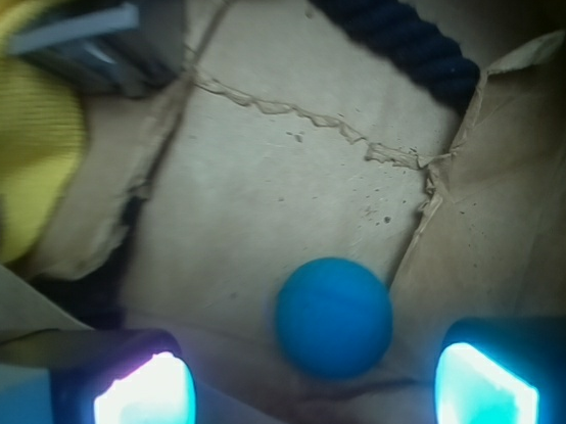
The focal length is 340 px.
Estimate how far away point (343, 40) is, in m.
0.132
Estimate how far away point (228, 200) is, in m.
0.130
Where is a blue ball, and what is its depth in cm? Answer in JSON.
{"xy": [334, 308], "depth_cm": 10.2}
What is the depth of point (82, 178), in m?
0.122
